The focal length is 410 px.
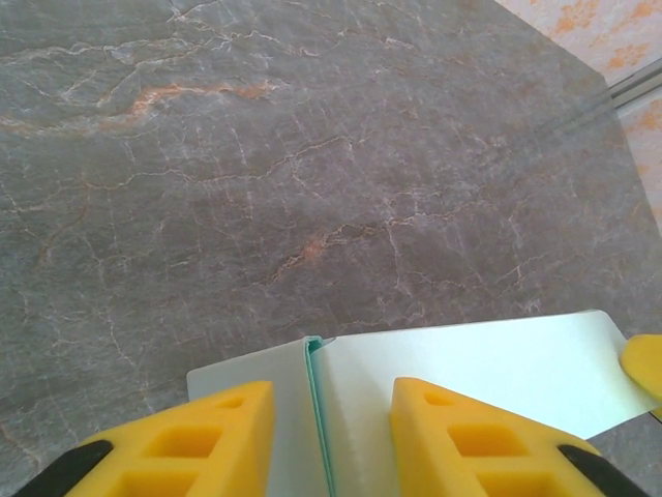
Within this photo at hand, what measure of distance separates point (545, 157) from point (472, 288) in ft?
0.725

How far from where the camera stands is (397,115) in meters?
0.308

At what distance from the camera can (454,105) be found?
35.8cm

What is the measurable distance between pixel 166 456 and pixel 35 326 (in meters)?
0.113

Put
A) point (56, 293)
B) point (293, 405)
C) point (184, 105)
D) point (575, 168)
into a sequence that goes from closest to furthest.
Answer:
point (293, 405), point (56, 293), point (184, 105), point (575, 168)

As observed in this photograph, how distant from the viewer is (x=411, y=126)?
31.3 centimetres

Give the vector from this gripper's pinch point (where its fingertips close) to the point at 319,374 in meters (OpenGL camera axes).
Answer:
(-0.003, 0.004, -0.005)

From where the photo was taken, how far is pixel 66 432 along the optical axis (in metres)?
0.145

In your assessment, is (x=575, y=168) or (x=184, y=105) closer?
(x=184, y=105)

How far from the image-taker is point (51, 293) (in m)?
0.155

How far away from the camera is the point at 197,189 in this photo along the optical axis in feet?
0.659

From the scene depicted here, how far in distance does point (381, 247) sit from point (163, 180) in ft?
0.435

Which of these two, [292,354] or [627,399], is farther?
[627,399]

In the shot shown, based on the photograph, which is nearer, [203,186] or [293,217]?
[203,186]

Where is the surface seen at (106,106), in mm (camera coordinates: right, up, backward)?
(-103, 67, -188)

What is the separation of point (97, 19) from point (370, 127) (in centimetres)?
17.1

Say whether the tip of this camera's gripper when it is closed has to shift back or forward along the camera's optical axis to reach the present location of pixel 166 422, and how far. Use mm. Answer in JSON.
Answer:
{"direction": "back", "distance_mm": 23}

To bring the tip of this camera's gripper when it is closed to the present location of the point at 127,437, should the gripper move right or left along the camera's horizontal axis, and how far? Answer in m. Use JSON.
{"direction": "left", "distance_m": 0.033}

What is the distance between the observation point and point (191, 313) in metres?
0.182

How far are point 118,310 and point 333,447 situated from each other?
0.383ft

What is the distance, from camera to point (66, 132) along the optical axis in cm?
17.5

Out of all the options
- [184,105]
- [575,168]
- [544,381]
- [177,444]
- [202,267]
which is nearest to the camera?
[177,444]

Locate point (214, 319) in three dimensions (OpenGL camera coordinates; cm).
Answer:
(-5.1, -3.2, -18.6)

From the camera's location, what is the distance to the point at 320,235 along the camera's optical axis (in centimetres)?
23.4

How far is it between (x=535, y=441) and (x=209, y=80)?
0.225 meters

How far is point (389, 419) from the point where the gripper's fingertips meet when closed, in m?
0.014

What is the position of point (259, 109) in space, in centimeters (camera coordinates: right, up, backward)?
(-3.9, 8.2, -23.7)
